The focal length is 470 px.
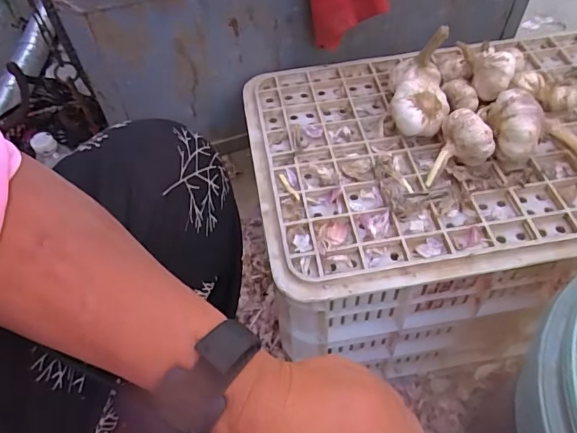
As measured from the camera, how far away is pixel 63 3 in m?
0.498

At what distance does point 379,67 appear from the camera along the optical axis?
624mm

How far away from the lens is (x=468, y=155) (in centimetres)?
49.2

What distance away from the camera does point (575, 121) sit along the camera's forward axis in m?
0.551

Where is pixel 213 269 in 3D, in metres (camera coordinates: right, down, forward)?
(-0.061, 0.044, 0.381)

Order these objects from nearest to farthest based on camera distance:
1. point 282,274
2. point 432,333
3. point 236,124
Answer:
point 282,274
point 432,333
point 236,124

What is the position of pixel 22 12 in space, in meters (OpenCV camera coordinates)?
(-0.643, -0.494, 1.126)

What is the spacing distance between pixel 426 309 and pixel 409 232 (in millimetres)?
110

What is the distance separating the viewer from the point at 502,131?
482 millimetres

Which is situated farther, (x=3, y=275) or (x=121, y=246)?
(x=121, y=246)

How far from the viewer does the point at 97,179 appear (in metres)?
0.333

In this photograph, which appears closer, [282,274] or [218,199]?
[218,199]

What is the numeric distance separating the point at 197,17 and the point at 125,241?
381 millimetres

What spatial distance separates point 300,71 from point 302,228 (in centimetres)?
25.3

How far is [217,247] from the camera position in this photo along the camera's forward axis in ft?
1.234

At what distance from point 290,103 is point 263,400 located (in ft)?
1.389

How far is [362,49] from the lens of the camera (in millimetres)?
653

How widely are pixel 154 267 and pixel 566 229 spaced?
0.409m

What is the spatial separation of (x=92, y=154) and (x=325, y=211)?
23.9 centimetres

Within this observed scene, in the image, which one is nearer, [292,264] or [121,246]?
[121,246]

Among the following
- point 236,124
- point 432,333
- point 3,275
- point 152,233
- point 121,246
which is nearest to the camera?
point 3,275

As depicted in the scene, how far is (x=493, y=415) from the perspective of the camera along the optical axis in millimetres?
617

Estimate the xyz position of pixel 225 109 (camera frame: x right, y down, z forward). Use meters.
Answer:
(-0.089, -0.152, 0.661)
